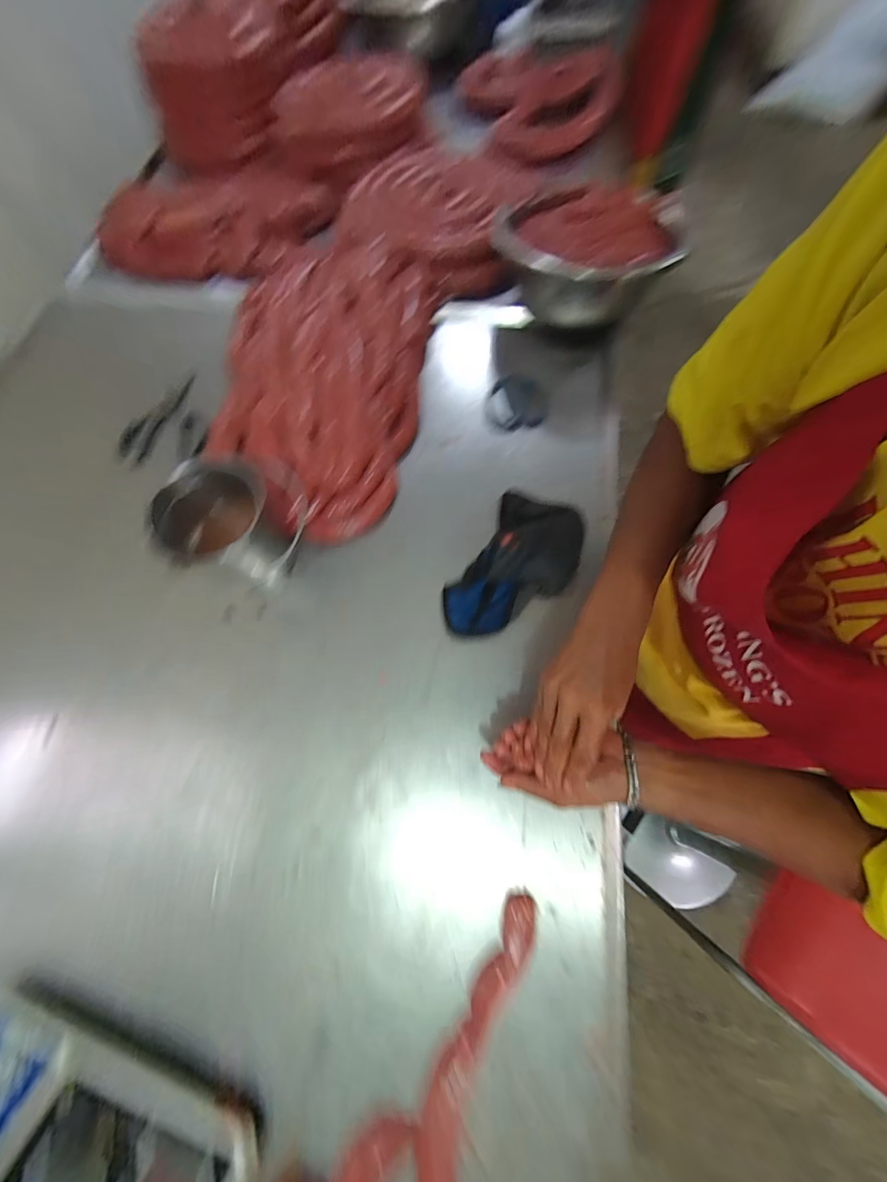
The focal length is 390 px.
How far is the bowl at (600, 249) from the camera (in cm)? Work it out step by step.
Edges: (495, 248), (686, 249)
Real span ≈ 30.5 cm
Span in the image = √((686 - 495)² + (249 - 248)²) = 191 px
Depth = focal length × real span / span in the image = 390 × 30.5 / 191 = 62.3 cm
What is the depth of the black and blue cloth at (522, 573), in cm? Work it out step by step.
Edges: (559, 503), (472, 639)
Real span ≈ 21.7 cm
Span in the image = √((559 - 472)² + (639 - 503)²) = 161 px
Depth = focal length × real span / span in the image = 390 × 21.7 / 161 = 52.6 cm
